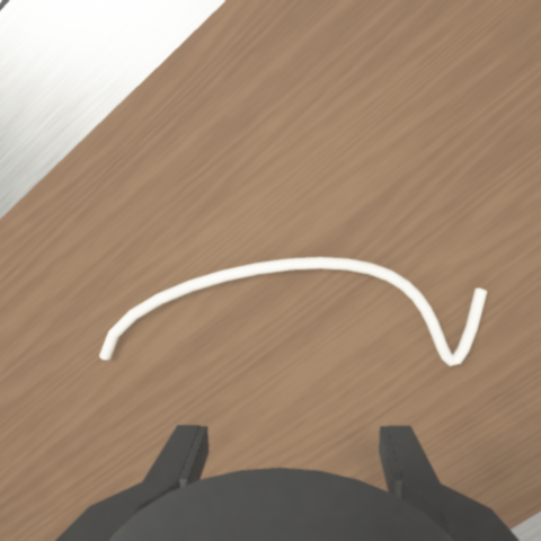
Looking through the wrist camera, the vertical separation between the gripper's forward line and the spot at pixel (426, 278) is 2.4 cm up.
The spot at pixel (46, 28) is located 21.6 cm from the end effector's fingertips.
The forward distance from the fingertips along the tool axis to the spot at pixel (228, 413) is 10.4 cm.
